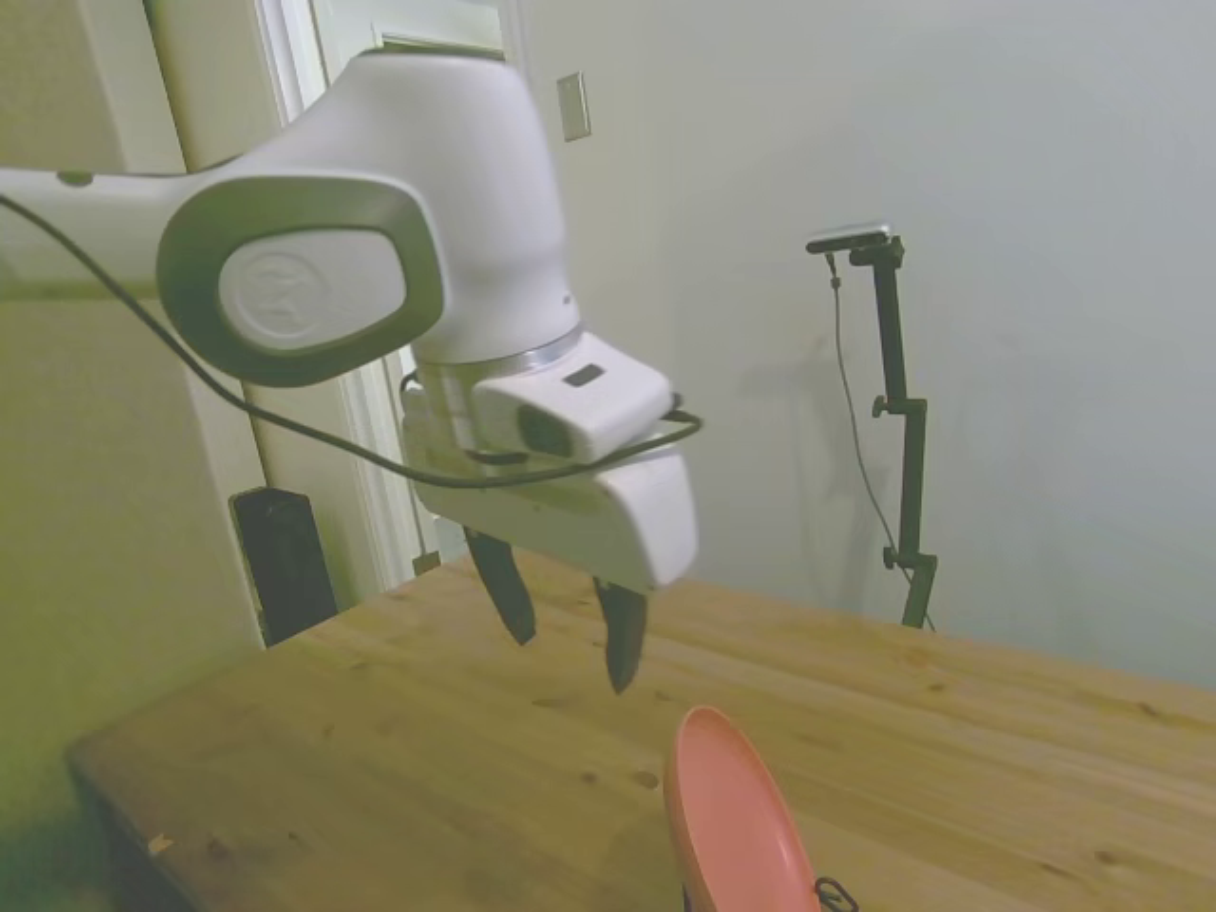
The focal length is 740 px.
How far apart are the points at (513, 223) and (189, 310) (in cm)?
13.7
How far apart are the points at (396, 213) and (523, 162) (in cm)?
6.4
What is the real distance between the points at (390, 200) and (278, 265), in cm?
5.1
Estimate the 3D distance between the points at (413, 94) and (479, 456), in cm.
17.4
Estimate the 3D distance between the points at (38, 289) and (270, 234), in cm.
16.7
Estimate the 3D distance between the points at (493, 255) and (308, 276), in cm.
7.8
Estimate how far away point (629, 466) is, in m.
0.347
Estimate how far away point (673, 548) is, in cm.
36.9
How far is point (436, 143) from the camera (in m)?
0.307
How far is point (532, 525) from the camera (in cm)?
41.4
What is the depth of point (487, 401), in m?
0.353
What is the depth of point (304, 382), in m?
0.321
